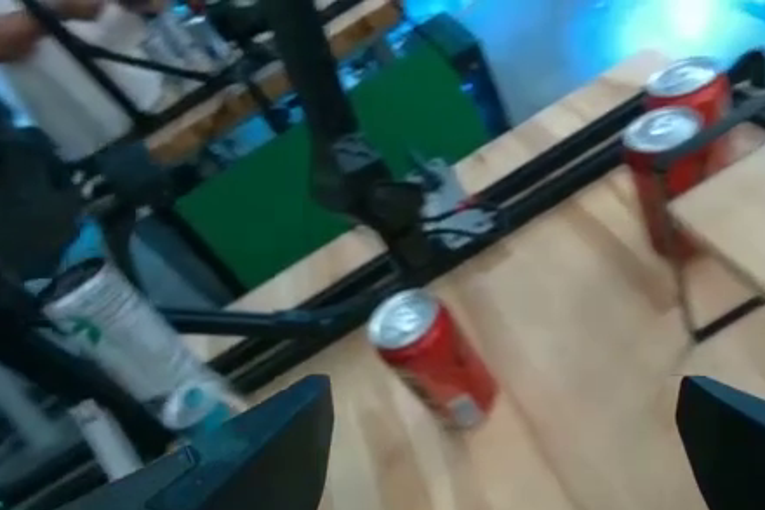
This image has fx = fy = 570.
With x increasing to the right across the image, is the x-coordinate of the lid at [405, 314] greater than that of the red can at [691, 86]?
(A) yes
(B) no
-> B
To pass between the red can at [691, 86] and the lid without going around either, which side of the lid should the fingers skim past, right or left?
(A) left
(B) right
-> B
